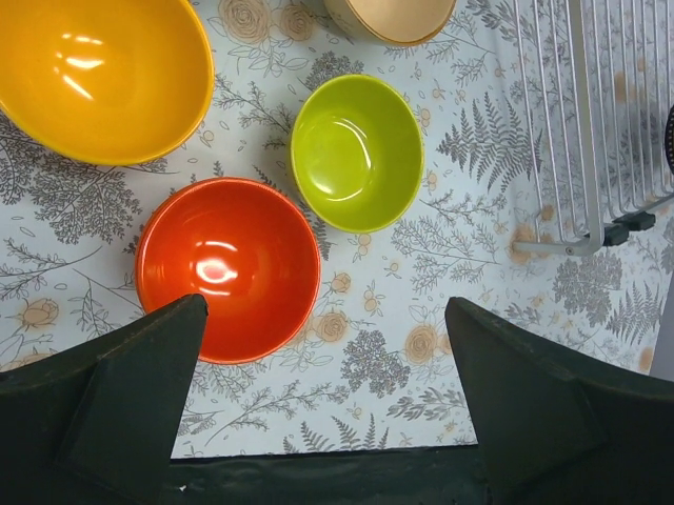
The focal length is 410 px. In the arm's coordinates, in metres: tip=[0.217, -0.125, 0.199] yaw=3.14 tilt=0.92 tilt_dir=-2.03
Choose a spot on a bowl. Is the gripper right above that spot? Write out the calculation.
Bowl: pixel (228, 239)
Spot straight below the gripper: (212, 265)
Gap right in the picture ≈ 0.010 m
Gap up in the picture ≈ 0.018 m
Picture right, in the arm's axes = (cos(yaw), sin(yaw)) = (cos(3.14), sin(3.14)) = (-1.000, 0.002)
Picture up, in the arm's axes = (-sin(yaw), cos(yaw)) = (-0.002, -1.000)
Move = gap right · picture right + gap up · picture up = 0.010 · (-1.000, 0.002) + 0.018 · (-0.002, -1.000) = (-0.010, -0.018) m
Goal = tip + move = (0.217, -0.125) + (-0.010, -0.018) = (0.207, -0.143) m
Length of the move = √((-0.010)² + (-0.018)²) = 0.021 m
Lined up (within 0.02 m)? 0.021 ≥ 0.02, so no
